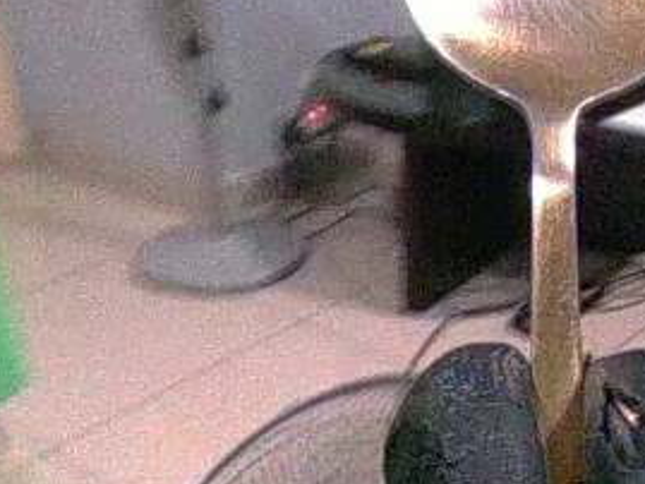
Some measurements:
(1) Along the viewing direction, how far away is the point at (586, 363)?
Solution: 10.0 centimeters.
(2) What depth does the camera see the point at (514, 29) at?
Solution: 12.5 centimeters.
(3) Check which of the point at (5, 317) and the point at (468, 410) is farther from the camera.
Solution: The point at (5, 317).
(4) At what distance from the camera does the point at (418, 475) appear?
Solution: 7.1 centimeters.
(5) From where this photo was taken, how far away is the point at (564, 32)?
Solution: 12.3 centimeters.
